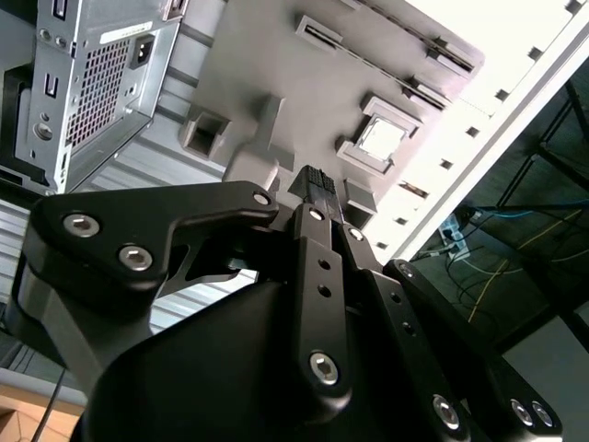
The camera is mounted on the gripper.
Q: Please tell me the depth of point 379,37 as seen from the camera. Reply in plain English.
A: 309 mm from the camera.
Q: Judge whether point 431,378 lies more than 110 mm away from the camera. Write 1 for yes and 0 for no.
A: 0
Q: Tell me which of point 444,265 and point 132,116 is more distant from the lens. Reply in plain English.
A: Point 444,265 is further.
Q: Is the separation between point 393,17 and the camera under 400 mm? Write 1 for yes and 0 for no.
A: 1
